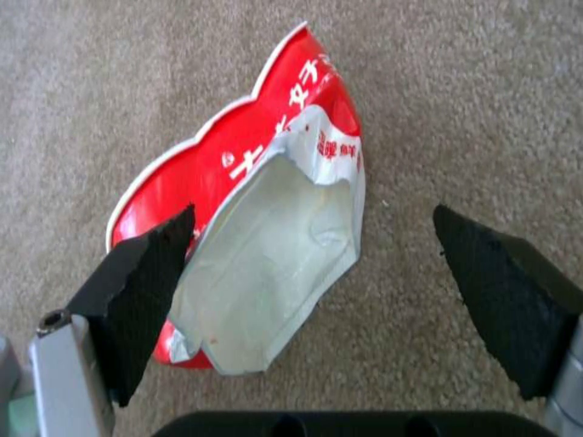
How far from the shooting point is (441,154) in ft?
0.513

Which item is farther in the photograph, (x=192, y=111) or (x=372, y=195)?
(x=192, y=111)

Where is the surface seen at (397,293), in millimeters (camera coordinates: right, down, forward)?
(51, 28, 145)

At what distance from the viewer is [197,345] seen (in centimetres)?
12.2

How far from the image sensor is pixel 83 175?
0.805 feet

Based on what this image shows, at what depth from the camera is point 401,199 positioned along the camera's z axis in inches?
6.17

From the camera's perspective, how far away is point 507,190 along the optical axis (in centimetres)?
14.1

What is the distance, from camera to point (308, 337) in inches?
5.97

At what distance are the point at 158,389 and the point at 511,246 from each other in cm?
17.9

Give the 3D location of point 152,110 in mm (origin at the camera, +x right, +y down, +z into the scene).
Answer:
(-115, -66, 241)

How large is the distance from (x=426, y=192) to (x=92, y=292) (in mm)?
146

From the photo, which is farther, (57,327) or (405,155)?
(405,155)

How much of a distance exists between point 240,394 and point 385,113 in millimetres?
144

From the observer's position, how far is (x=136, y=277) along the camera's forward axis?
0.282 ft

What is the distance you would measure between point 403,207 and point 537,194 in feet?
0.193

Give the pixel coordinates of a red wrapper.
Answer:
[254,213]

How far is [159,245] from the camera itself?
0.100 m

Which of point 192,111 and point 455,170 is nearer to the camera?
point 455,170
